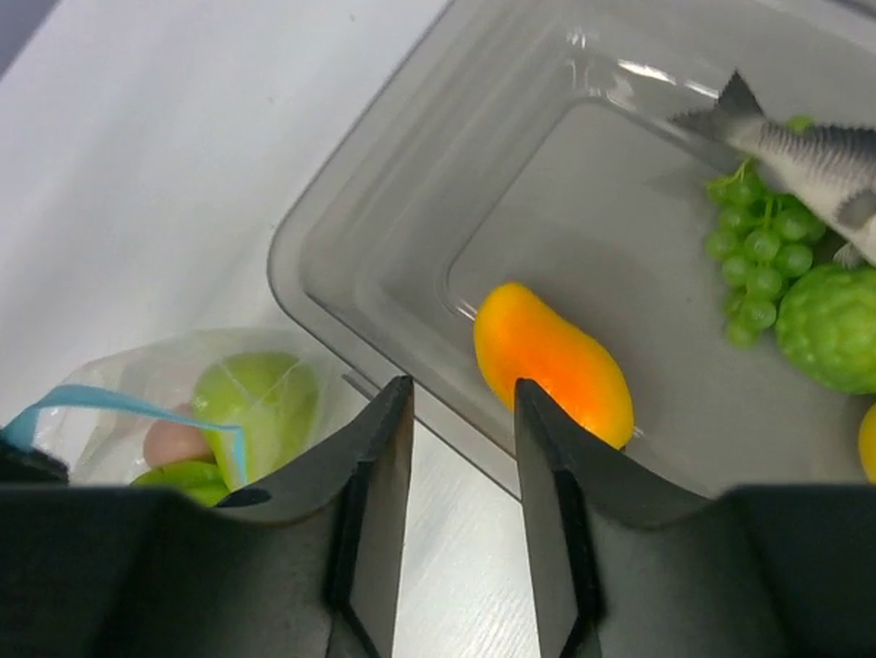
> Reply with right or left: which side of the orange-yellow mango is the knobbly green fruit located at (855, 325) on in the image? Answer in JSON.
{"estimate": "right"}
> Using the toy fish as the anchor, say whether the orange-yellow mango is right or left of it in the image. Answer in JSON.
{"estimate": "left"}
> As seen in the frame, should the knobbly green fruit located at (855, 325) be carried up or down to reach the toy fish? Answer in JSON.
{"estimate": "up"}
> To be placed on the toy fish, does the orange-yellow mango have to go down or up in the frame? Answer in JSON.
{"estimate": "up"}
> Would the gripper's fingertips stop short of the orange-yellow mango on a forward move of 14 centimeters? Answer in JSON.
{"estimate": false}
